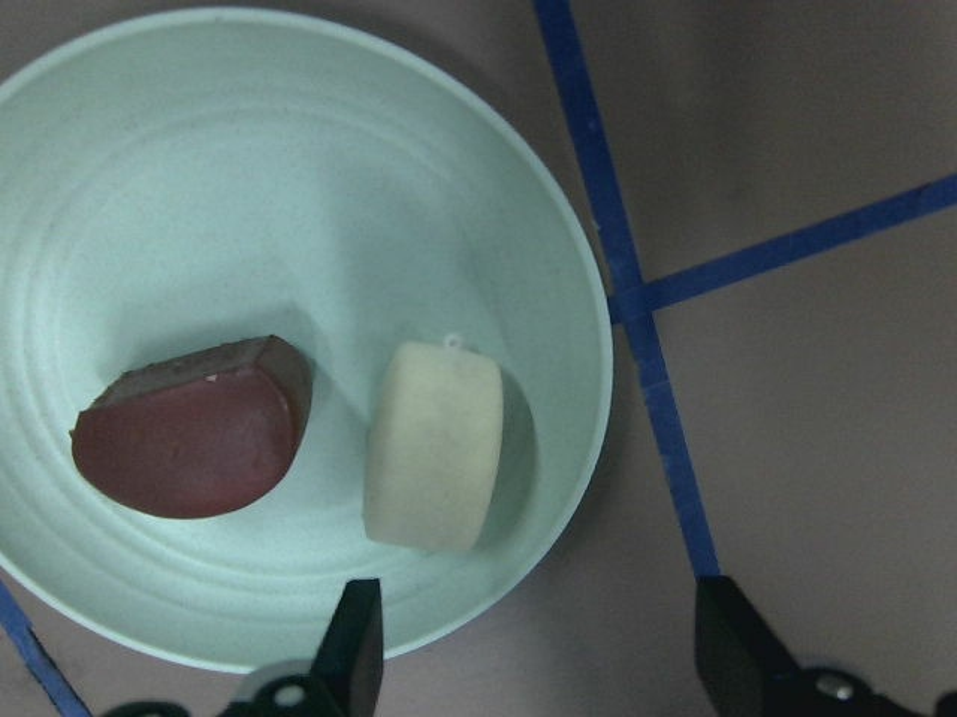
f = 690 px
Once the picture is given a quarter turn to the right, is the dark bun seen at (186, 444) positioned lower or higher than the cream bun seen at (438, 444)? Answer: higher
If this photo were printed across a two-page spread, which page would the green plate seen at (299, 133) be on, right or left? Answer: left
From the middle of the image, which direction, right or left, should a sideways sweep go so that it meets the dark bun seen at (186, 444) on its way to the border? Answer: left
